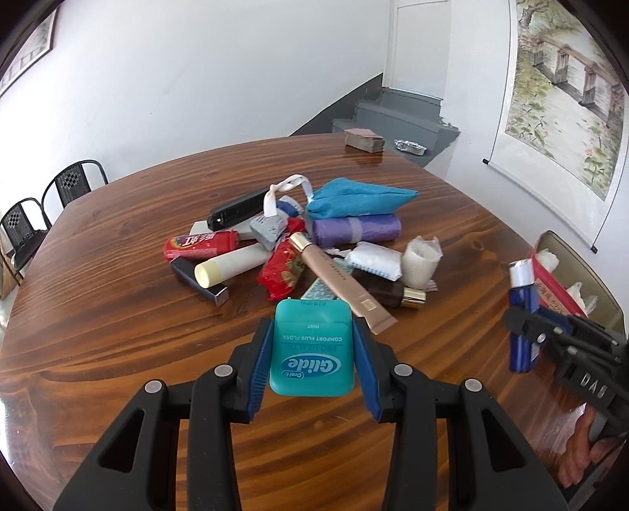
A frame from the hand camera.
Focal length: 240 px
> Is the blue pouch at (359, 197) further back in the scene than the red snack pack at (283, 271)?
yep
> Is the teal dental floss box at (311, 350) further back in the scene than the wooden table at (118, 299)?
nope
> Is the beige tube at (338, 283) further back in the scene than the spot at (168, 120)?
nope
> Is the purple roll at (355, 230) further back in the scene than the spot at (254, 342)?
yep
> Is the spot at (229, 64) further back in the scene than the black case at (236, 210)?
yep
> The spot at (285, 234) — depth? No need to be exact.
11 in
